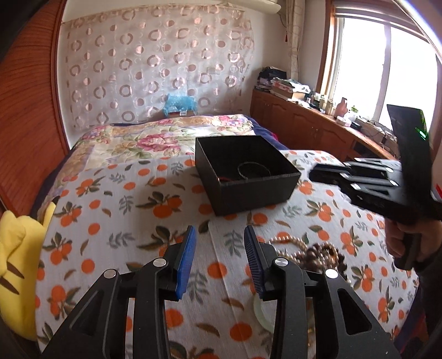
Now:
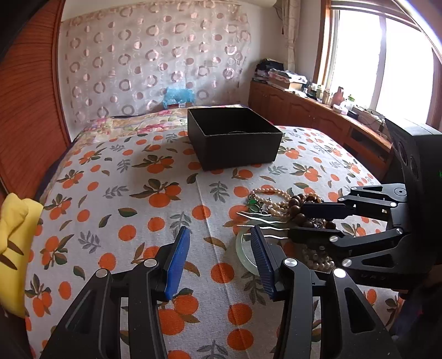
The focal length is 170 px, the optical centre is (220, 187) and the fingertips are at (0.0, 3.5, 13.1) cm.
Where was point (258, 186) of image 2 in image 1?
[274, 234]
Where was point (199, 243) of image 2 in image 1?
[217, 304]
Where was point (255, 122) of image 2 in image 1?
[267, 153]
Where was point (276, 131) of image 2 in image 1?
[294, 171]
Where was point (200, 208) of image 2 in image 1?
[215, 265]
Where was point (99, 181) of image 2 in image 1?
[100, 223]
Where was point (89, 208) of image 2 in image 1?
[92, 257]
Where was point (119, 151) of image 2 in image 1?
[119, 183]
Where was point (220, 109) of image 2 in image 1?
[229, 137]
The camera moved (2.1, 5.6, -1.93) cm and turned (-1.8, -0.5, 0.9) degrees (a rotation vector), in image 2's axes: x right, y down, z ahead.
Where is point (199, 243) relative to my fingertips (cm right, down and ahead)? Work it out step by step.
Same point in image 1: (217, 304)
Lens distortion: too large to triangulate
Depth ≈ 16.3 cm
Right of the camera ≈ -2.2 cm
Down from the camera ≈ 5.5 cm
From the fingertips = (right, down, depth) − fingertips = (-2.2, 5.5, 16.3) − (0.0, 3.5, 13.1) = (-2.2, 2.0, 3.2) cm
Between the fingers? no
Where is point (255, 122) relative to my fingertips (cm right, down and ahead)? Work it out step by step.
Same point in image 1: (267, 153)
Lens distortion: too large to triangulate
Depth ≈ 30.8 cm
Right of the camera ≈ 6.8 cm
Down from the camera ≈ -12.7 cm
From the fingertips = (right, down, depth) − fingertips = (6.8, -12.7, 30.8) − (0.0, 3.5, 13.1) = (6.8, -16.2, 17.7) cm
Between the fingers? no
